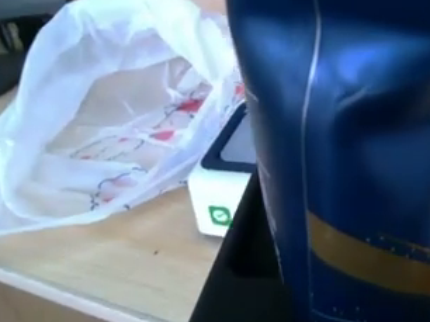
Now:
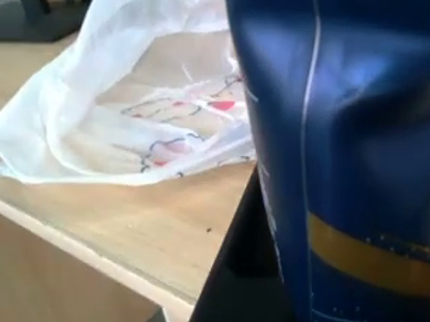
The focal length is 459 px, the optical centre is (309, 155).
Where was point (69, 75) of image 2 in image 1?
[15, 128]
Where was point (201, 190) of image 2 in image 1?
[148, 218]
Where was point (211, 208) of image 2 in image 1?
[159, 233]
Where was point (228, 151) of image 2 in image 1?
[168, 178]
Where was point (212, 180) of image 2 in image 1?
[157, 207]
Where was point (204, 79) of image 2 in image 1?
[145, 112]
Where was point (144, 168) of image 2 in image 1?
[93, 206]
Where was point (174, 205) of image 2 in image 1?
[125, 235]
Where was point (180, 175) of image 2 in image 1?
[127, 207]
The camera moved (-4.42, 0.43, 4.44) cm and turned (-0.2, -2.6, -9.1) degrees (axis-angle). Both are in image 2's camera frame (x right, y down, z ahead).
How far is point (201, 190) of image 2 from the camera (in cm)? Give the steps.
Same point in image 1: (148, 218)
Lens distortion: small
Without the rotation = (148, 218) rotated by (0.2, 2.6, 9.1) degrees = (163, 191)
Shift in x = 163 - 201 = -38 px
Pixels from centre = 163 - 309 = -146 px
Depth = (focal length * move right - pixels from centre * move ahead) / shift = (459 * (-4.42) - (-146) * 4.44) / (-38) = (-2028.78 - (-648.24)) / (-38) = -1380.54 / (-38) = 36.3 cm
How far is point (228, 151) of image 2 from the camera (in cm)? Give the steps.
Same point in image 1: (168, 178)
Lens distortion: small
Without the rotation = (168, 178) rotated by (0.2, 2.6, 9.1) degrees = (189, 155)
Shift in x = 189 - 228 = -39 px
Pixels from centre = 189 - 309 = -120 px
Depth = (focal length * move right - pixels from centre * move ahead) / shift = (459 * (-4.42) - (-120) * 4.44) / (-39) = (-2028.78 - (-532.8)) / (-39) = -1495.98 / (-39) = 38.4 cm
